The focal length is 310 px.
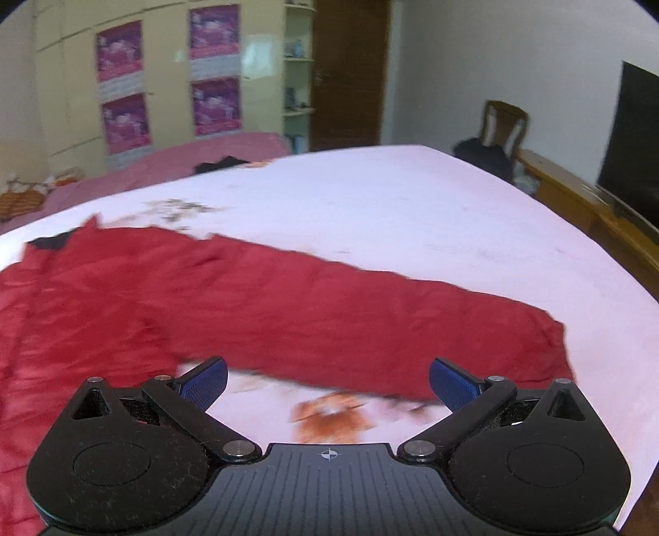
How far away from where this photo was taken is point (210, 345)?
245 millimetres

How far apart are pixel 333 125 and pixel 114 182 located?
2111 millimetres

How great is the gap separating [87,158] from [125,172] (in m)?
0.87

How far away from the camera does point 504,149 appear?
5.469 ft

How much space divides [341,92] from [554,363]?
2.98 meters

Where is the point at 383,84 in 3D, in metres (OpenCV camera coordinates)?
(0.525, -2.021, 2.597)

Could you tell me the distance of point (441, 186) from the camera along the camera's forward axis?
21.96 inches

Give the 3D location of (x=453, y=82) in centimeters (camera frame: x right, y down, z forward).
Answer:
(97.7, -161.4, 192.7)

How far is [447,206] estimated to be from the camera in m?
0.49

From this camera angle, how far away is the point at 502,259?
0.38 metres

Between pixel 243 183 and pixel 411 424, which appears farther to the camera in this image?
pixel 243 183

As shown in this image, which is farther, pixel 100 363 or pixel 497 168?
pixel 497 168

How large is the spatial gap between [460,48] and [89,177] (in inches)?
120.01

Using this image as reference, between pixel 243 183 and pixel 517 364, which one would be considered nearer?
pixel 517 364

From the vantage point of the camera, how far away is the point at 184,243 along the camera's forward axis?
358 mm

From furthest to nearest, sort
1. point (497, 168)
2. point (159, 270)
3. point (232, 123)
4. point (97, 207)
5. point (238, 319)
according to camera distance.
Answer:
point (232, 123) > point (497, 168) > point (97, 207) > point (159, 270) > point (238, 319)

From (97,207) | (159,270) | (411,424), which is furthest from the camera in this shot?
(97,207)

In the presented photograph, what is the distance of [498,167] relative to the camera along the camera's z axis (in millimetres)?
1633

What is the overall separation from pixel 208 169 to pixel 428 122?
2157mm

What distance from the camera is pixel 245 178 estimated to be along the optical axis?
0.55 metres

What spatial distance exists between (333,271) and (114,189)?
1.44m

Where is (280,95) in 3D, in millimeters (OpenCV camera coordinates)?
(-386, -1443, 2011)

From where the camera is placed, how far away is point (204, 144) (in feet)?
5.28
